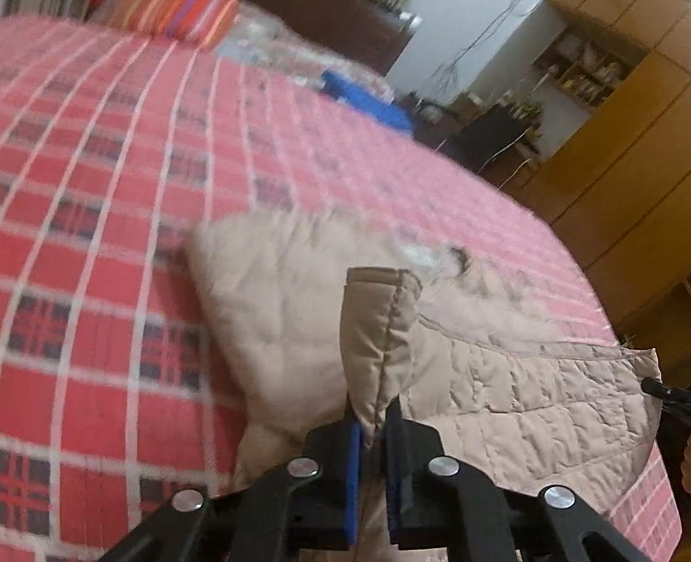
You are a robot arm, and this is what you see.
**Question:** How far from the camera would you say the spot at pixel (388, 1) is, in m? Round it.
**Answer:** Approximately 2.09 m.

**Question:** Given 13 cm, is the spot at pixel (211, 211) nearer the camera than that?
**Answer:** No.

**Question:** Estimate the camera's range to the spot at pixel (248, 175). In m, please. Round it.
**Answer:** Approximately 0.38 m.

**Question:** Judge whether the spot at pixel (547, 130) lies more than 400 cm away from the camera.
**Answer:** No.

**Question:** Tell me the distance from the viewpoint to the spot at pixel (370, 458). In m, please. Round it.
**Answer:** Approximately 0.10 m.

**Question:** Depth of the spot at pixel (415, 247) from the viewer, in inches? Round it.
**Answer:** Approximately 18 in.

